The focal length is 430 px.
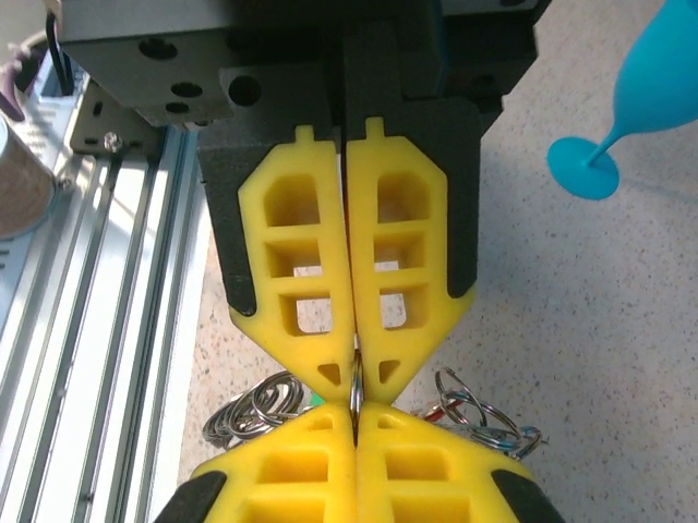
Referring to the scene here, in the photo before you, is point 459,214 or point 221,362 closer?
point 459,214

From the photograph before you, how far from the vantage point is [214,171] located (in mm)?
82

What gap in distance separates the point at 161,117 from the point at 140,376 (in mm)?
238

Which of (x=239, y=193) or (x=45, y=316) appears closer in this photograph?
(x=239, y=193)

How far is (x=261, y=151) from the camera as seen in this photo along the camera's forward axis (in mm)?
82

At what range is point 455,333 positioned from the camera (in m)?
0.33

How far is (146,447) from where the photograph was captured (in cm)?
27.3

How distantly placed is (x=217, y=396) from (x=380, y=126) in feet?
0.84

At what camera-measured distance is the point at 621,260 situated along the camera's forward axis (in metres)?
0.38

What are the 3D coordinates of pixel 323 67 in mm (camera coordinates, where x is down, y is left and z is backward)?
(-39, 5, -84)

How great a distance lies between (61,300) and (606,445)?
40.8cm

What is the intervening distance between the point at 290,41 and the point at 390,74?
21 millimetres

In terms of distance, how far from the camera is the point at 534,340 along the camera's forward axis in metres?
0.34

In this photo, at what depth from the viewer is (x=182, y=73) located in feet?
0.29

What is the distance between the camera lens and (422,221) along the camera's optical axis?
0.09 m

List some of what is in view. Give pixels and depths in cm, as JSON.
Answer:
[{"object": "table", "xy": [611, 327], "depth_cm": 34.9}]

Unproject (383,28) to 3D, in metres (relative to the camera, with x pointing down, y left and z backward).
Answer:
(-0.044, -0.006, -0.079)
